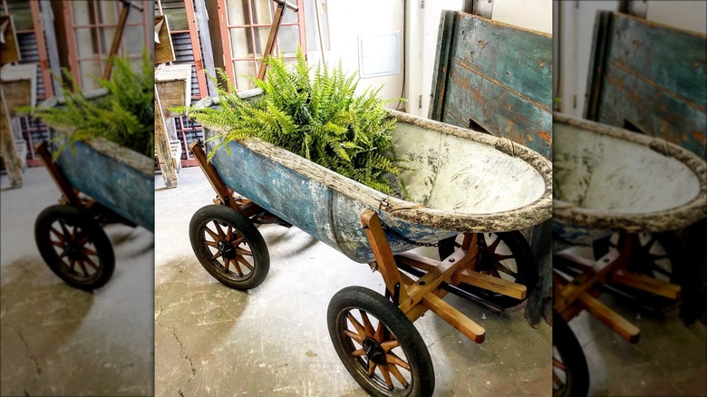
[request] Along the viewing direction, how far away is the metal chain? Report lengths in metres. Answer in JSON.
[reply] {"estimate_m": 2.03}
